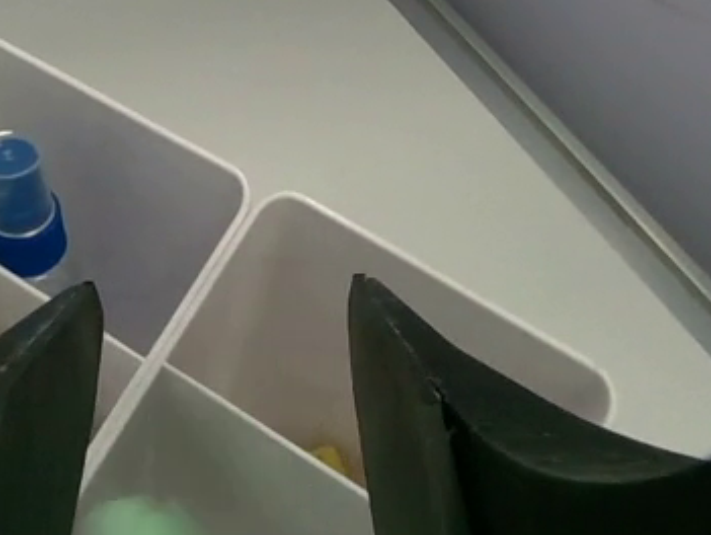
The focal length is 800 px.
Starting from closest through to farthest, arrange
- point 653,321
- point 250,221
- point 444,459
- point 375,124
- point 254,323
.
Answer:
point 444,459 < point 250,221 < point 254,323 < point 653,321 < point 375,124

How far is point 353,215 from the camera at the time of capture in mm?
375

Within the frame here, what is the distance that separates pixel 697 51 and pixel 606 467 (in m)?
0.379

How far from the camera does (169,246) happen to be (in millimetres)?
222

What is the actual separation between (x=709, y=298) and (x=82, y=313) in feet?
1.158

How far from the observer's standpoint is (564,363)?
19.5 centimetres

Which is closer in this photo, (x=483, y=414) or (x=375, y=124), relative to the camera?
(x=483, y=414)

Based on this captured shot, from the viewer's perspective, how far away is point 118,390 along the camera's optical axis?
200 millimetres

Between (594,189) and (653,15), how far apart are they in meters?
0.093

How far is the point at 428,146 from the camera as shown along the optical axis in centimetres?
41.1

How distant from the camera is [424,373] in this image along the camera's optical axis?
10.1 centimetres

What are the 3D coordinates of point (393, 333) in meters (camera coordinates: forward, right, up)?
(0.116, 0.005, -0.009)

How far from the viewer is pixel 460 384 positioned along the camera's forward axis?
9.8 centimetres

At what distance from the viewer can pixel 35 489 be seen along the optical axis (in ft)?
0.340

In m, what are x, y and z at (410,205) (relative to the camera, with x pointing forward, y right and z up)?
(0.386, 0.025, 0.030)

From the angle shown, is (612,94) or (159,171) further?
(612,94)

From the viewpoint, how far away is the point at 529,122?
0.462 meters

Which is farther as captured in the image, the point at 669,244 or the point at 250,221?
the point at 669,244

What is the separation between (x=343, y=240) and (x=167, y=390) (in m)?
0.056

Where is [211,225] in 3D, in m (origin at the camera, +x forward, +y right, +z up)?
(0.212, -0.039, 0.011)

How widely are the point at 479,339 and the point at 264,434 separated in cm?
5.7

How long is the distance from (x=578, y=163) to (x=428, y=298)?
0.277 meters

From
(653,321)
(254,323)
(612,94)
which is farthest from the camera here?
(612,94)
